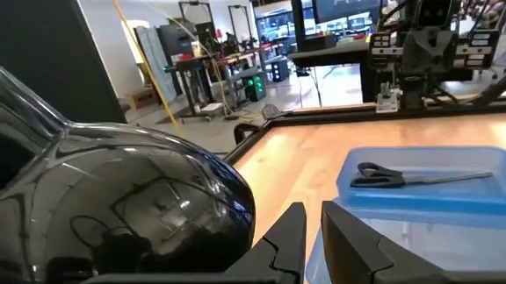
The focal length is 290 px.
**remaining gripper advance to the scissors at <381, 178>? (Unit: mm) Roughly is fine. Number only.**
292

**How far ahead along the tool axis is the blue box at <490, 157> from the TCP? (Unit: mm) Roughly is fine. Number only.**
273

**what sideways move puts the gripper in line with the blue box at <490, 157>? (Unit: mm) Roughly is fine. Number only. Count right as positive.**
+276

**Sideways move to line up with the scissors at <381, 178>, please. (Unit: mm) Roughly is fine. Number only. Use signs: + is right.**
+135

